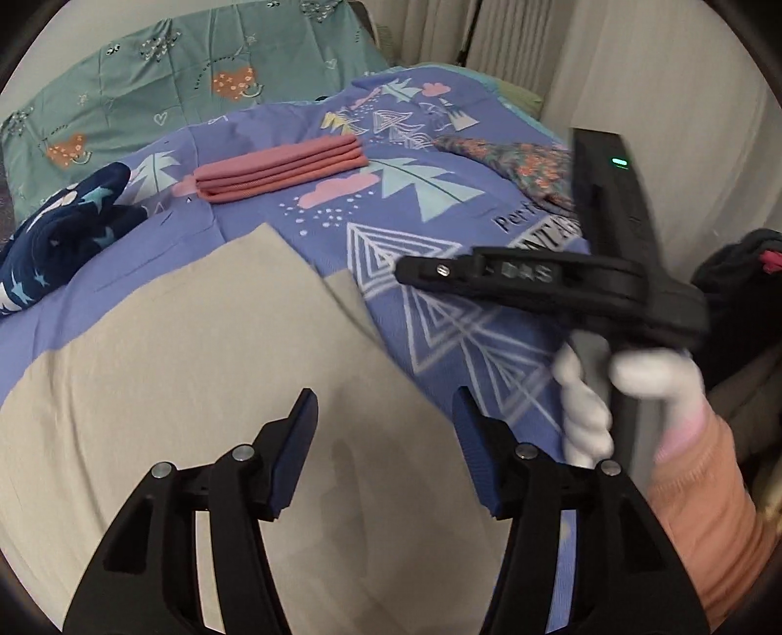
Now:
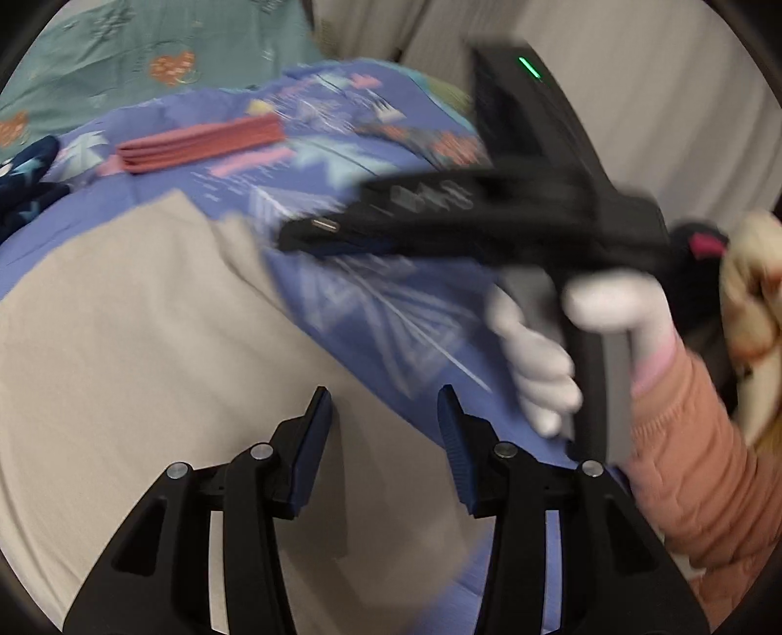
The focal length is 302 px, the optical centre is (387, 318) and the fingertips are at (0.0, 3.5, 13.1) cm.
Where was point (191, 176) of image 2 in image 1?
[278, 208]
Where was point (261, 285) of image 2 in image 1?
[365, 326]
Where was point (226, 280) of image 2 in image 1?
[330, 323]
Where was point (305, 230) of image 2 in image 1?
[420, 268]
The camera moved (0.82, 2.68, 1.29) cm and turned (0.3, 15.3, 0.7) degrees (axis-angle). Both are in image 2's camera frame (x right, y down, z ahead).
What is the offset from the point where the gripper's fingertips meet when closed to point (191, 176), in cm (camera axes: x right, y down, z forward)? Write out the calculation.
Same point in image 1: (278, 208)
Lens distortion: too large to triangulate
Depth ~ 21.0 cm
Right of the camera ~ -17.9 cm
Down from the camera ~ -12.9 cm
Offset = (right, down, depth) - fingertips = (-17.9, -12.9, 21.0) - (0.0, 3.5, 13.1) = (-17.9, -16.4, 7.9) cm
Would the fingertips close on that exact spot? no
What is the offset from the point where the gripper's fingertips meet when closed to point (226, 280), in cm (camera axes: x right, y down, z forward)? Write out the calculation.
Same point in image 1: (330, 323)
Lens distortion: too large to triangulate
Depth ~ 14.6 cm
Right of the camera ~ -8.8 cm
Down from the camera ~ -2.1 cm
Offset = (right, down, depth) - fingertips = (-8.8, -2.1, 14.6) - (0.0, 3.5, 13.1) = (-8.8, -5.6, 1.5) cm
Would the fingertips close on that exact spot? no
